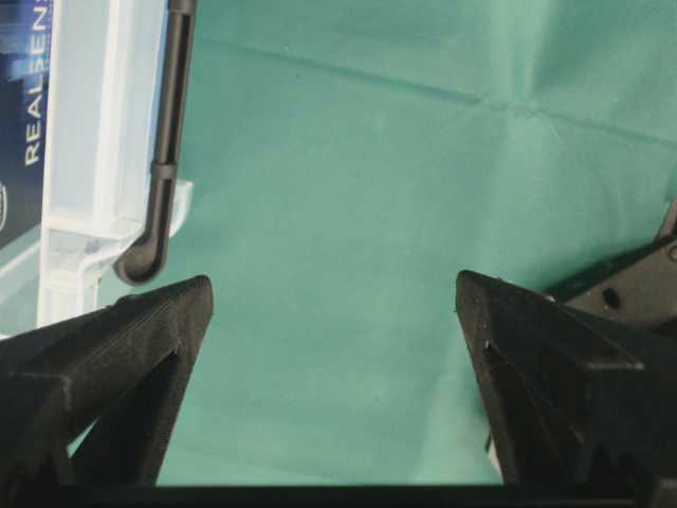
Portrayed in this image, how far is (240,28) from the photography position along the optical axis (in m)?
0.341

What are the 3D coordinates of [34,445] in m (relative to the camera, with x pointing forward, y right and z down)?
(0.084, -0.037, 0.022)

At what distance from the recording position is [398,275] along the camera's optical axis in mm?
382

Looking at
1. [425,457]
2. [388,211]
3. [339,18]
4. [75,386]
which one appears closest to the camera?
[75,386]

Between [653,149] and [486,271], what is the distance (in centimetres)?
10.5

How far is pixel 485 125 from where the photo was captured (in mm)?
352

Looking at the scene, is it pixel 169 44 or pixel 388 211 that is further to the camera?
pixel 388 211

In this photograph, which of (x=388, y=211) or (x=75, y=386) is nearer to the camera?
(x=75, y=386)

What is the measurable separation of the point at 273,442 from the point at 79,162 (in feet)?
0.884

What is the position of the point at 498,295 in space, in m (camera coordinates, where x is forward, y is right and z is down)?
(0.130, 0.031, 0.006)

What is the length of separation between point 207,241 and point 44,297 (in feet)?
0.563

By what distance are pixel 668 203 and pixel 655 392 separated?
12.23 inches

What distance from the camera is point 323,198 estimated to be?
1.211 ft

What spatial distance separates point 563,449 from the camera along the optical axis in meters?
0.118

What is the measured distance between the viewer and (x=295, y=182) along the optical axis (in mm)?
367

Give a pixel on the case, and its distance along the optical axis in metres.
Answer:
[90,158], 0.193 metres

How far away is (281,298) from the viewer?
0.390 m

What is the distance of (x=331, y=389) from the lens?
408 millimetres
